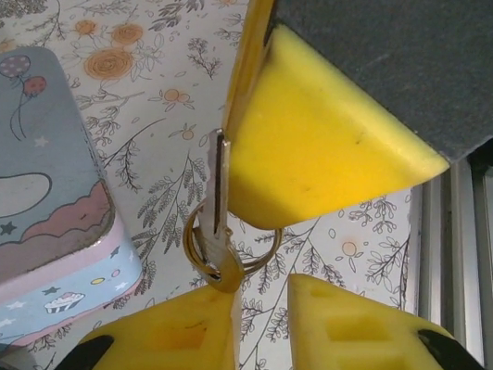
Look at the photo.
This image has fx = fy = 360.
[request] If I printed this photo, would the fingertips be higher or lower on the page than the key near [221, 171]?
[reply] lower
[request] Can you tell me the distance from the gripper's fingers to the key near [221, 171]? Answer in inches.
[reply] 1.7
